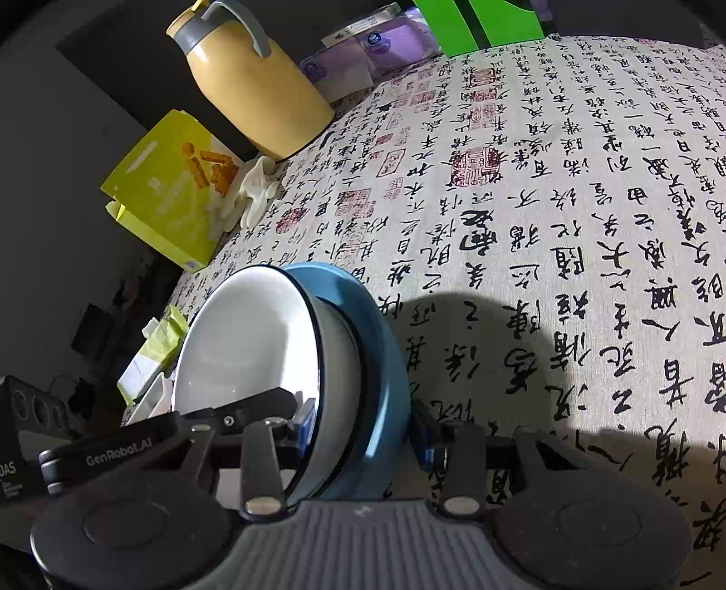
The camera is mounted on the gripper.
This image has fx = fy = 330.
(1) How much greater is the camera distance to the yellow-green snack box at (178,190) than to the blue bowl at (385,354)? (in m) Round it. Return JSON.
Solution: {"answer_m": 0.29}
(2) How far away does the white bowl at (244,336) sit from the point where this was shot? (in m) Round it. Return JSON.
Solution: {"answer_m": 0.17}
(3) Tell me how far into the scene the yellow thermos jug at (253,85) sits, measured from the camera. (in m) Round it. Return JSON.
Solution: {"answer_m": 0.39}
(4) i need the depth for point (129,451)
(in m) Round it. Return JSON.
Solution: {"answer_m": 0.12}
